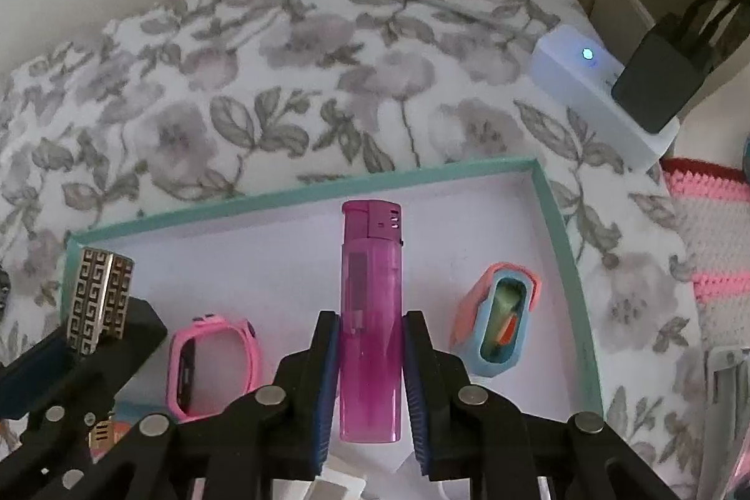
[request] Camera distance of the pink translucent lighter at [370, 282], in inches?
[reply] 4.8 in
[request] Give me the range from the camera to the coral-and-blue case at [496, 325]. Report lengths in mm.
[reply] 127 mm
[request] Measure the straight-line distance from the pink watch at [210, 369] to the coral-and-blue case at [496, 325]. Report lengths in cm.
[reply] 15.5 cm
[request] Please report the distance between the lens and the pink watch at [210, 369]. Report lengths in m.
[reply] 0.191 m
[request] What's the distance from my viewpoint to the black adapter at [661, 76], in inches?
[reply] 6.1 in
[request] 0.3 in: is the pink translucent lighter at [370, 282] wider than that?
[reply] yep
